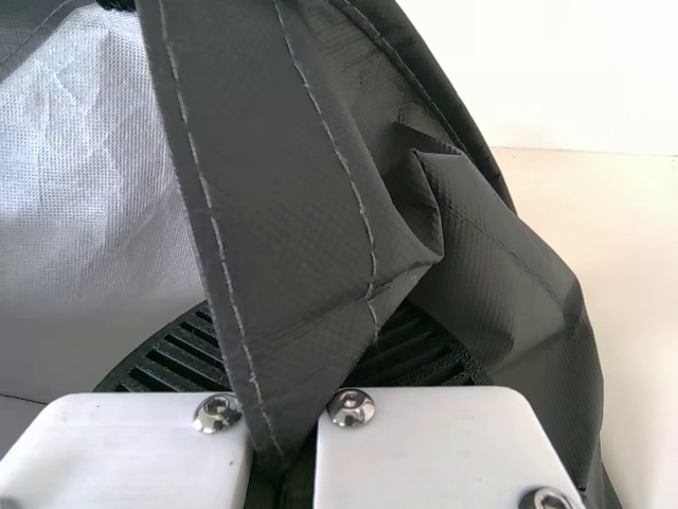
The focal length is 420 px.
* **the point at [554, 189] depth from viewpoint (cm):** 40.6
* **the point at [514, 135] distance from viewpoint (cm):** 43.5
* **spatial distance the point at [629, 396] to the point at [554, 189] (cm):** 19.8
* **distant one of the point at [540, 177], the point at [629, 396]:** point at [540, 177]
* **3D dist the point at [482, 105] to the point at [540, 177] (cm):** 9.4
